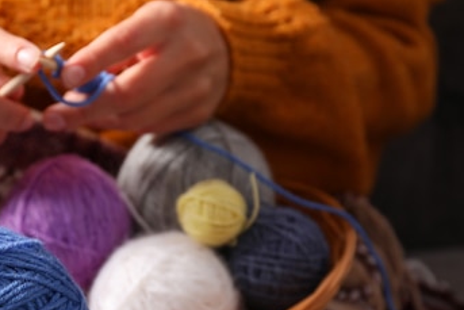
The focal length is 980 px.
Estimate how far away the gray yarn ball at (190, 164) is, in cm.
83.1
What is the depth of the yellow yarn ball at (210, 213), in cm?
79.0
